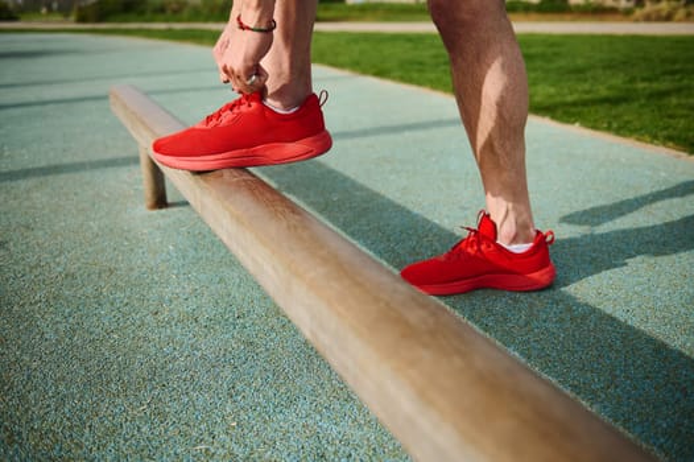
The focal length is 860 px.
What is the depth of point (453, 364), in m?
0.833
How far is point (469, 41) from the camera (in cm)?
135.4
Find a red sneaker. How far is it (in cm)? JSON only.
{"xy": [247, 137], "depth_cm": 137.4}
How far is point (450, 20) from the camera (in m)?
1.344
